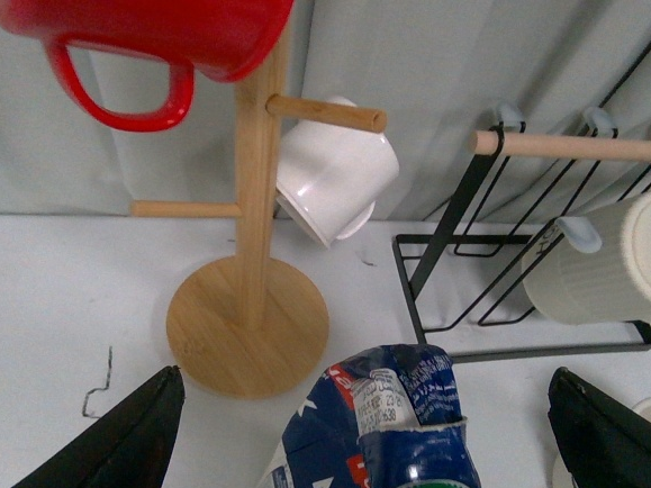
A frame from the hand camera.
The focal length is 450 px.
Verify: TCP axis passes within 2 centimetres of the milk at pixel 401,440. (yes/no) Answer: no
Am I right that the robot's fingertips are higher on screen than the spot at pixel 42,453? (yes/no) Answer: yes
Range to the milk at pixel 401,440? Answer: 11.8 centimetres
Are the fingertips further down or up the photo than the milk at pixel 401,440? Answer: up
